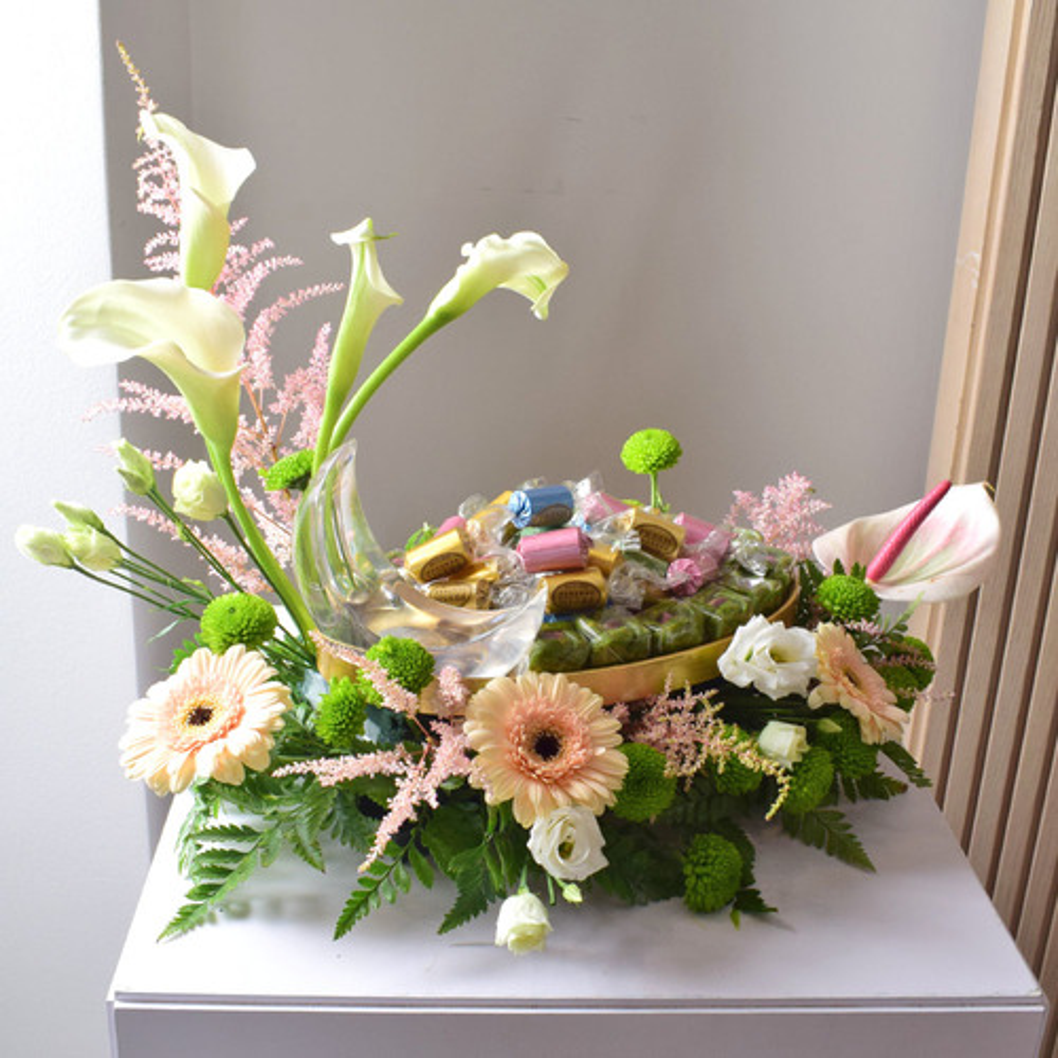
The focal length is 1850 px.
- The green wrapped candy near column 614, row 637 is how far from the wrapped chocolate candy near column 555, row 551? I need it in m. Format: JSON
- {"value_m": 0.065}
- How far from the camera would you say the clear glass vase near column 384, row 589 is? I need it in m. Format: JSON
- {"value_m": 1.086}
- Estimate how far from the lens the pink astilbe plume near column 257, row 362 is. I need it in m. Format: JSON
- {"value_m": 1.123}
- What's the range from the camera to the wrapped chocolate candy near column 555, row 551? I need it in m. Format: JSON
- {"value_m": 1.093}
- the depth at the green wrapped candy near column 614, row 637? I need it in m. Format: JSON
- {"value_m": 1.067}
